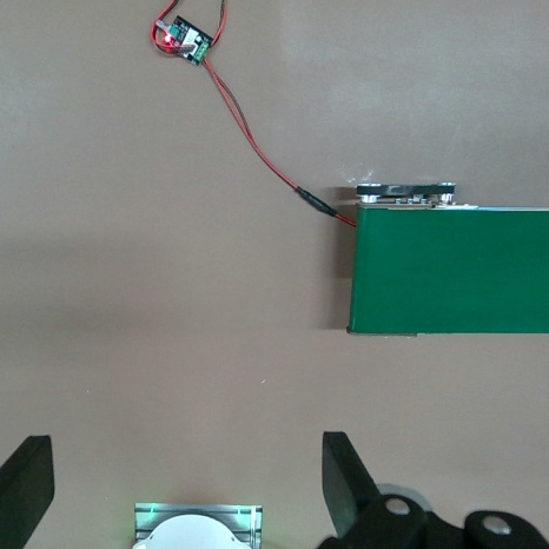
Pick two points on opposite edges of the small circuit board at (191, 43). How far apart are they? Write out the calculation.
True size ≈ 5.1 cm
Edges: (167, 28), (205, 52)
Size in the image = √((205 − 167)² + (52 − 28)²) = 45 px
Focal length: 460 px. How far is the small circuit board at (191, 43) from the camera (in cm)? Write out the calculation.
Depth = focal length × true size / size in the image = 460 × 5.1 / 45 = 52.1 cm
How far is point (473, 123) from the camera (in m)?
0.552
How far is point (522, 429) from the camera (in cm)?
65.6
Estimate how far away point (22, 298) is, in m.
0.616
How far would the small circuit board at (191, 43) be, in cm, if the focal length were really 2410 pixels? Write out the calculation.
Depth = focal length × true size / size in the image = 2410 × 5.1 / 45 = 273.1 cm
